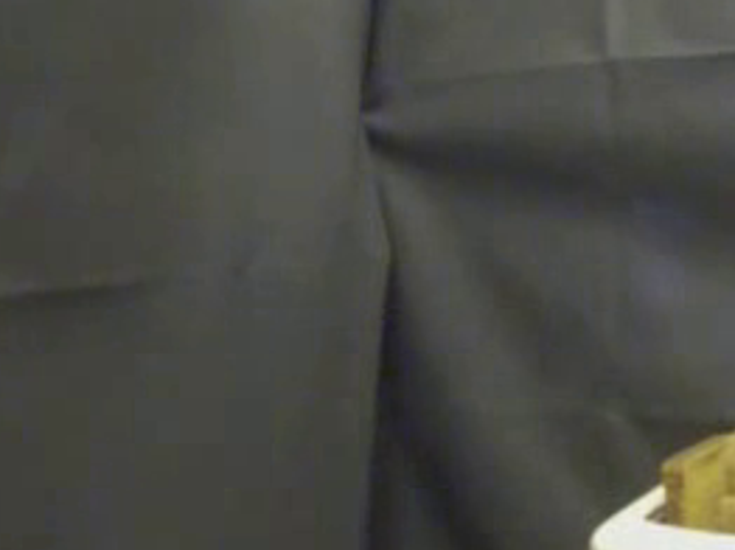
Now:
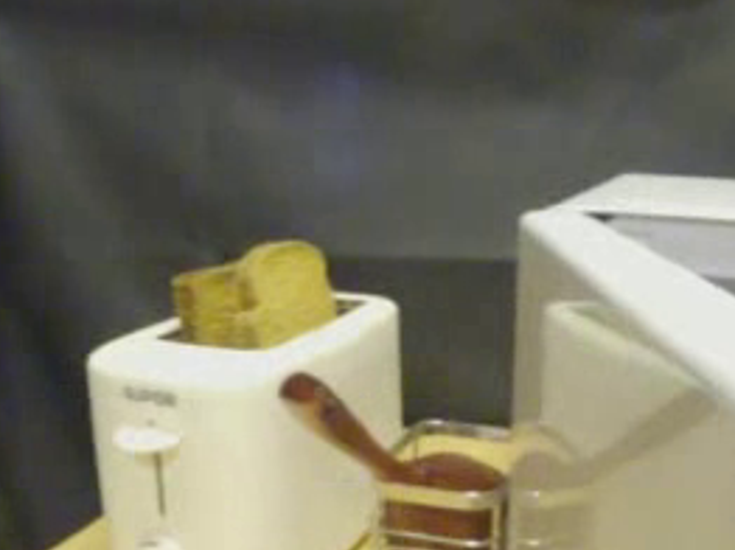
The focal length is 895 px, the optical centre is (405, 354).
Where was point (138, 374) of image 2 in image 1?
out of view
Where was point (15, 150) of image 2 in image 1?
[419, 300]
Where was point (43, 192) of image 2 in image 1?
[450, 341]
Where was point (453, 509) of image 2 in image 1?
out of view
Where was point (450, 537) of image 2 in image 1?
out of view
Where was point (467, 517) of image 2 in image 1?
out of view
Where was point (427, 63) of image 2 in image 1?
out of view
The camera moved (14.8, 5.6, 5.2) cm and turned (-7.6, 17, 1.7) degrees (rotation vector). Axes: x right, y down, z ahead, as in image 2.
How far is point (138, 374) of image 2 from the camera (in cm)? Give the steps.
Same point in image 1: out of view, so can't triangulate
Depth ≈ 51.2 cm
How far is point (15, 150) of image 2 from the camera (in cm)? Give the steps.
Same point in image 1: (419, 300)
Lens distortion: too large to triangulate
Depth ≈ 89.3 cm
